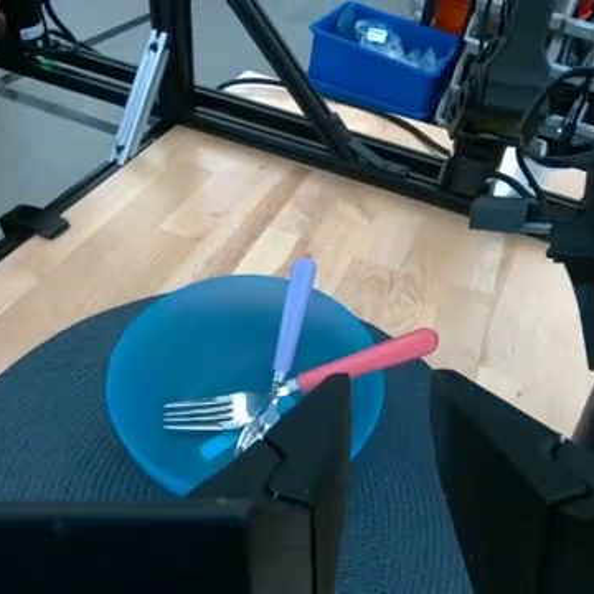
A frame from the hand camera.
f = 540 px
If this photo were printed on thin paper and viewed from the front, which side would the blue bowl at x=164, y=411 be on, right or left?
left

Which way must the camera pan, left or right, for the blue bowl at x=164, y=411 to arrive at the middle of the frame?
left

